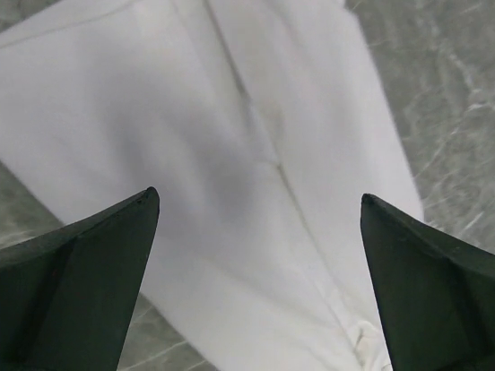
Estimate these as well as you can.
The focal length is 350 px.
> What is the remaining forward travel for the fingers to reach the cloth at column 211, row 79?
104 mm.
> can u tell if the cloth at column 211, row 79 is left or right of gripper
Going by the photo, left.
